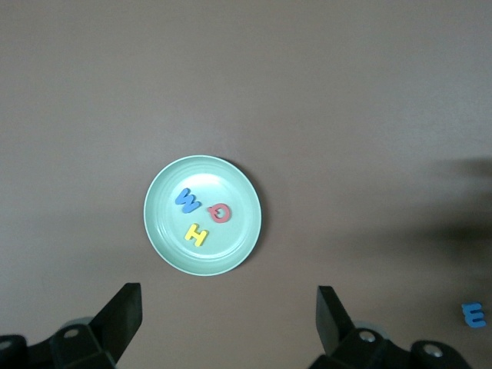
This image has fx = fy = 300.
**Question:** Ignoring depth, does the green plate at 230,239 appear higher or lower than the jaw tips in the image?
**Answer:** higher

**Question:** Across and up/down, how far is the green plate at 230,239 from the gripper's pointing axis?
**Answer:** left 2.1 centimetres and down 5.4 centimetres

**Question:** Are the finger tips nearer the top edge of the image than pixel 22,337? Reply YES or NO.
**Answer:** YES

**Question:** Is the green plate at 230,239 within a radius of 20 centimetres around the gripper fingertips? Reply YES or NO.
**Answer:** NO

